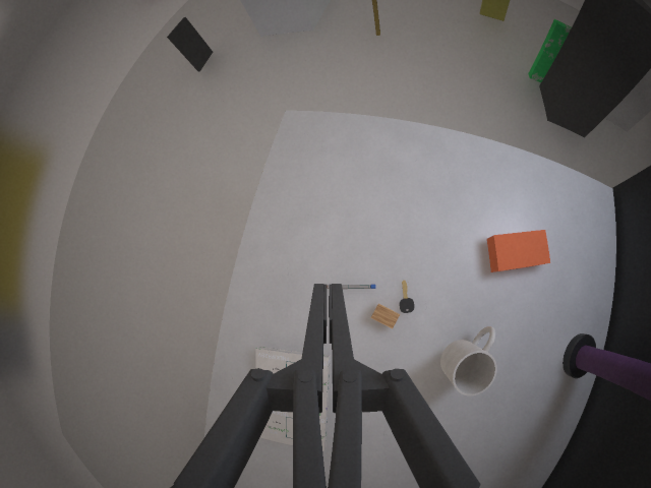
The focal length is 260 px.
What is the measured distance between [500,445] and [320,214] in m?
0.59

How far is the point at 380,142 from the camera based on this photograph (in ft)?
1.50

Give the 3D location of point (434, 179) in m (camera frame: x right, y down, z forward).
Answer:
(0.198, -0.117, 0.424)

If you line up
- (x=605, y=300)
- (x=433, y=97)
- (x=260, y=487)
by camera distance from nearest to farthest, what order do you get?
(x=605, y=300)
(x=260, y=487)
(x=433, y=97)

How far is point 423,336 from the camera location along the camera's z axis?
0.38 meters

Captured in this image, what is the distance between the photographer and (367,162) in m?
0.46

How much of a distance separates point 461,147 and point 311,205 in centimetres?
31.3

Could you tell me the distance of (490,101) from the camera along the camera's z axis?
1335mm

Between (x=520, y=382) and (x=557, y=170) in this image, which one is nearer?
(x=520, y=382)

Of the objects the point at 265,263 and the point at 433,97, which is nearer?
the point at 265,263

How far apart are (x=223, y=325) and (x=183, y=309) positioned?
4.560ft

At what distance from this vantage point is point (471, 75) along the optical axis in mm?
1397

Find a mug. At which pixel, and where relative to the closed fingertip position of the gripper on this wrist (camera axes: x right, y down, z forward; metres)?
(473, 366), offset (0.250, 0.181, 0.215)

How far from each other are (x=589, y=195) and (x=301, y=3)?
2.39m

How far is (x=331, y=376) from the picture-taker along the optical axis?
40.5 centimetres

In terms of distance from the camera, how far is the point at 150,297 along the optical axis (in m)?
1.66

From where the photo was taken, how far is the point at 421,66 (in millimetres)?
1494

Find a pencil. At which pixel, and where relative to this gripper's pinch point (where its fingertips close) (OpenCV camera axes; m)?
(357, 286), offset (0.052, 0.042, 0.282)

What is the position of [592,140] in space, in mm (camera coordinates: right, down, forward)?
(2097, -811, 1088)

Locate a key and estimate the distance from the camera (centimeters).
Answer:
[406,300], 39.8 centimeters

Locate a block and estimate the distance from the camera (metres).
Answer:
[385,315], 0.387 metres
